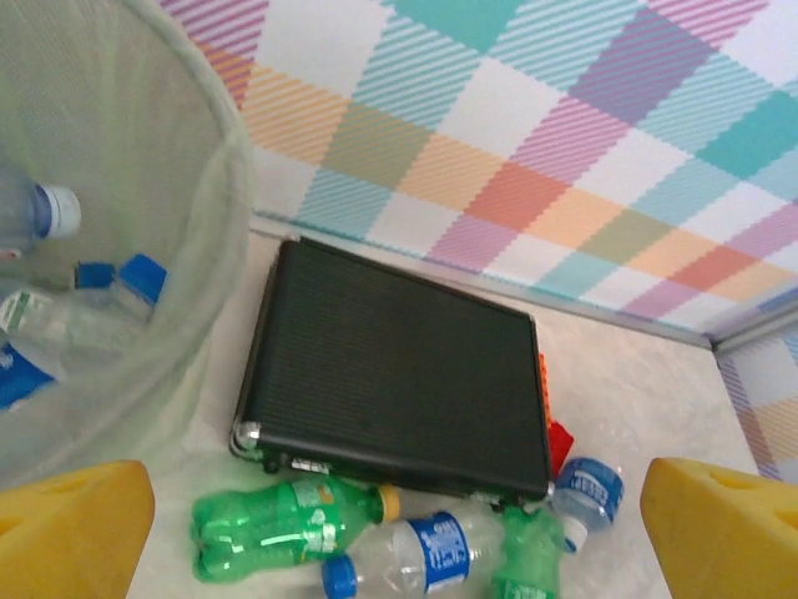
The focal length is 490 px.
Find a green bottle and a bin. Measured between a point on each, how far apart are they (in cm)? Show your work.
Green bottle: at (283, 524), depth: about 34.7 cm
Bin: at (117, 112), depth: about 24.9 cm
Gap across the image: about 26.4 cm
Depth gap = 34.7 - 24.9 = 9.8 cm
Total distance = sqrt(gap across the image^2 + depth gap^2) = sqrt(26.4^2 + 9.8^2) = 28.2 cm
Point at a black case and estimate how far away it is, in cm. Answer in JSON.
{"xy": [387, 374], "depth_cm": 43.9}
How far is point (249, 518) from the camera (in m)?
0.343
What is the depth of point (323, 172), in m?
0.516
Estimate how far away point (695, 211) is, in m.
0.587
